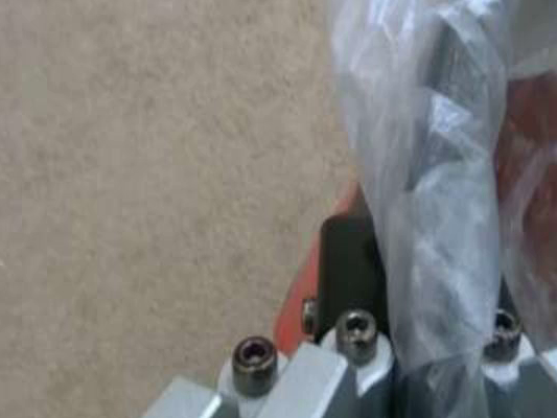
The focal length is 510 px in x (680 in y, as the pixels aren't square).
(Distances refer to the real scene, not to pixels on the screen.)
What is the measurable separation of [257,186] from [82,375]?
0.609 ft

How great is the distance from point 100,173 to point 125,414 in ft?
0.518

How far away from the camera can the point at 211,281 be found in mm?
455

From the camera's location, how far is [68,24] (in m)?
0.513

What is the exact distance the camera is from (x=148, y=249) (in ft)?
1.501

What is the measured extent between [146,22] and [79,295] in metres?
0.210

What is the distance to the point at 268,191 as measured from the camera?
48.5 cm

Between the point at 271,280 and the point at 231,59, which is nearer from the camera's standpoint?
the point at 271,280

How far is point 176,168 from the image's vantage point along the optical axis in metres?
0.481

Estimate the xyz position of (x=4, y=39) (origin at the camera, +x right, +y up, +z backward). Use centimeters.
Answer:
(-24.7, 11.6, -50.1)

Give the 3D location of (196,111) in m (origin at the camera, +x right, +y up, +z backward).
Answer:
(-0.075, 0.070, -0.501)

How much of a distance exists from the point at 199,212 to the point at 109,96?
0.392 feet

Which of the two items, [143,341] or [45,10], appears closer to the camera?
[143,341]

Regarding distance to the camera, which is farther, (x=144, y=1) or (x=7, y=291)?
(x=144, y=1)

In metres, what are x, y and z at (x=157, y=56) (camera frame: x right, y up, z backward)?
(-0.115, 0.111, -0.514)

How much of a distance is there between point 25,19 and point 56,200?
14.4 centimetres

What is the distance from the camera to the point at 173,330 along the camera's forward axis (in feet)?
1.443

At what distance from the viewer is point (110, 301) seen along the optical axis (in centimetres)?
44.1

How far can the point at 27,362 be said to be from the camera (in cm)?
42.3

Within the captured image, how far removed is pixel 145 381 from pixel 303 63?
275mm

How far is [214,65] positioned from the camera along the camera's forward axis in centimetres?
51.8
